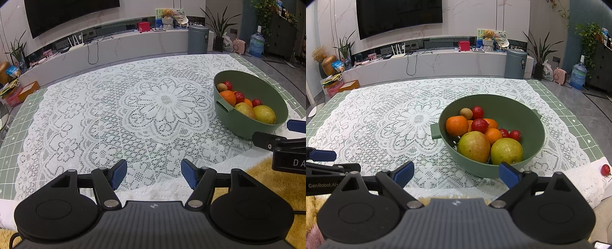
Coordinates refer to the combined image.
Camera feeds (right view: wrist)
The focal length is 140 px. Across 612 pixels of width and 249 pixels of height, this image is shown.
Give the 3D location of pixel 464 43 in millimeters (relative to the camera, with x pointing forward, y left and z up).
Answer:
(1582, -97, 1070)

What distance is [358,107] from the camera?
18.29 inches

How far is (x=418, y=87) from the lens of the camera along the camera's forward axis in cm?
55.4

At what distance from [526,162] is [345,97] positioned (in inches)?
31.42

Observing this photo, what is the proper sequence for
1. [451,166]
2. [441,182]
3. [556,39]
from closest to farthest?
[441,182] < [451,166] < [556,39]

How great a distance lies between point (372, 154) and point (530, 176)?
330 mm

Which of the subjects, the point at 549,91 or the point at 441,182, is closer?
the point at 441,182

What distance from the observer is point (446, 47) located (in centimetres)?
174.4

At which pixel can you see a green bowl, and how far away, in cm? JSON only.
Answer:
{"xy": [533, 122], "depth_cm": 26.5}

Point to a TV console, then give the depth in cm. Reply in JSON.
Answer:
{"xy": [424, 62], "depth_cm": 160.9}

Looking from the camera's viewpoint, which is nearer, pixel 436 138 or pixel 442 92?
pixel 436 138

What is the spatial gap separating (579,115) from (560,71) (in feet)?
2.841

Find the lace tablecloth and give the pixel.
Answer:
[412, 118]

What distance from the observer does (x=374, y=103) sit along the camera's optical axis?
47.9 cm

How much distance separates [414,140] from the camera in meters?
0.327

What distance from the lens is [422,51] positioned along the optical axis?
5.456ft

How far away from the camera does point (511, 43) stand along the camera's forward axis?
1.657 meters

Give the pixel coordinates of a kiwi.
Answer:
(466, 113)

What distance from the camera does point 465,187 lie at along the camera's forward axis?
24.0cm

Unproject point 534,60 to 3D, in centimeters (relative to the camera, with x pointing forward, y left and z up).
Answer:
(168.5, -112.2, 98.9)

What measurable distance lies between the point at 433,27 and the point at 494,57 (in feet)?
2.902
